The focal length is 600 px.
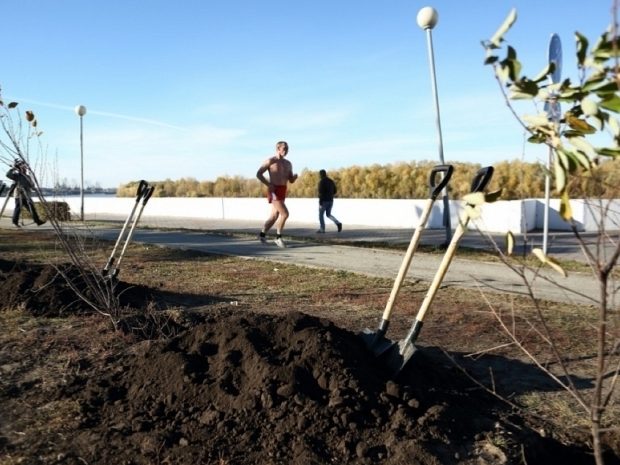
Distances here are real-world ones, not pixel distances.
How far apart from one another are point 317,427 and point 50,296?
12.8ft

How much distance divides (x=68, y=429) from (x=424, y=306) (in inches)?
82.1

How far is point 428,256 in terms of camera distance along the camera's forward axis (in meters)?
10.7

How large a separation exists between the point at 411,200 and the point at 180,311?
51.0 feet

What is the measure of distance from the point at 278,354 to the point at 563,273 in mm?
2102

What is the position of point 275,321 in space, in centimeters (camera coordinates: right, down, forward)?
(-23, 59, 405)

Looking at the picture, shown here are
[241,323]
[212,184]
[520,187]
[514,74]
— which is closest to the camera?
[514,74]

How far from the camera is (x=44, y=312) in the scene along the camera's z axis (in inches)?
225

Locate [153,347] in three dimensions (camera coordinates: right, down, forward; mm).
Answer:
(-1027, 751, 3949)

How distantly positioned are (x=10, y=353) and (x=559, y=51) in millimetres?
9257

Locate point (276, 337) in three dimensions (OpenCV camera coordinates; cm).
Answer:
(-22, 67, 386)

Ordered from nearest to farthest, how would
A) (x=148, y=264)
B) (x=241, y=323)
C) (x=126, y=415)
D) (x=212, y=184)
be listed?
(x=126, y=415), (x=241, y=323), (x=148, y=264), (x=212, y=184)

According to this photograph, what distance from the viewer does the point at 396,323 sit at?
5.56 meters

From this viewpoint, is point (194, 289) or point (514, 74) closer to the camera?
point (514, 74)

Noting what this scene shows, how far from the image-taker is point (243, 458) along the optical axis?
2.81m

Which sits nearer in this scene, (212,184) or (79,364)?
(79,364)

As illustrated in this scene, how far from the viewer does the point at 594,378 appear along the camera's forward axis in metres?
4.09

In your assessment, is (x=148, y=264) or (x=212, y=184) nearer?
(x=148, y=264)

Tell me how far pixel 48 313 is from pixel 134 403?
2732 millimetres

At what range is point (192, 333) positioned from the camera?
4.08 m

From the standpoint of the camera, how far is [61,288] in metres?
6.09

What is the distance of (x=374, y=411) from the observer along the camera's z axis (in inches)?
123

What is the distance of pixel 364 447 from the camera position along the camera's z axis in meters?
2.84
